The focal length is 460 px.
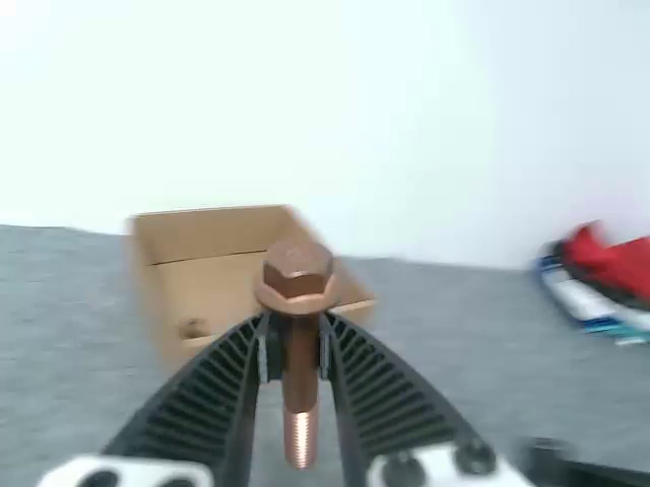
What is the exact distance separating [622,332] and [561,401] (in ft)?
0.670

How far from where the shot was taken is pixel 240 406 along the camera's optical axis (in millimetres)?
92

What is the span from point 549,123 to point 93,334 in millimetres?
586

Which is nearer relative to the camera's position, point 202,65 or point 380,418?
point 380,418

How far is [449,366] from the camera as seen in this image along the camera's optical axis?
514 mm

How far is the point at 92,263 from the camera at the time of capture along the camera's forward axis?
48.5cm

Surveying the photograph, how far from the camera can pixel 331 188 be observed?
0.578 metres

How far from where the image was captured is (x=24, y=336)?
0.385m

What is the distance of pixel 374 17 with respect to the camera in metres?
0.476

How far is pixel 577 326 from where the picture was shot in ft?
2.204

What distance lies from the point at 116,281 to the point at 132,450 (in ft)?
1.424

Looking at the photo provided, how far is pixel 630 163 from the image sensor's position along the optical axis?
677 millimetres

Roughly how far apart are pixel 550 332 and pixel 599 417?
140 mm

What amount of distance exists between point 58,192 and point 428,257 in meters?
0.487

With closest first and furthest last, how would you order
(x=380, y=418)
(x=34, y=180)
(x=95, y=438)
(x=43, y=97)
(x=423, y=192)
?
(x=380, y=418) < (x=95, y=438) < (x=43, y=97) < (x=34, y=180) < (x=423, y=192)

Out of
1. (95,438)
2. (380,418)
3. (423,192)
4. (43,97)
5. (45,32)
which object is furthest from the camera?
(423,192)

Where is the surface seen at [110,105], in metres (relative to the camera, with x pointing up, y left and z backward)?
(0.138, 0.212, -0.459)

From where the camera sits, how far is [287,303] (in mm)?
108

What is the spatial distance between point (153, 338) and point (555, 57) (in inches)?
21.51

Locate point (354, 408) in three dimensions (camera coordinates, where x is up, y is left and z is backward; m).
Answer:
(-0.032, -0.006, -0.089)

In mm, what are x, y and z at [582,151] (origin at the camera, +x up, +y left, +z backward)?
(128, -361, -642)

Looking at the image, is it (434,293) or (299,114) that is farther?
(434,293)

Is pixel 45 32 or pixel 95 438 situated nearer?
pixel 95 438
